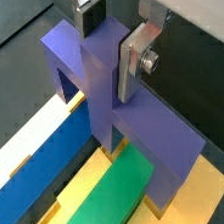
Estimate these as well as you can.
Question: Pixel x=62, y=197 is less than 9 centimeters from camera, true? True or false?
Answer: false

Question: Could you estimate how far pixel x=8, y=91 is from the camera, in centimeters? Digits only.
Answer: 36.8

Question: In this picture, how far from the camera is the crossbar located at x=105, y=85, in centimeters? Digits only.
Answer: 14.0

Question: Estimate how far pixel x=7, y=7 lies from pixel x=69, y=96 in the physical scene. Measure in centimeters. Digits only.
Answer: 32.7

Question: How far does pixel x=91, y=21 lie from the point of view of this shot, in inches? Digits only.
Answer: 5.4

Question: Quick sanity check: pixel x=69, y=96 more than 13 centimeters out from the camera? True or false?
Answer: true

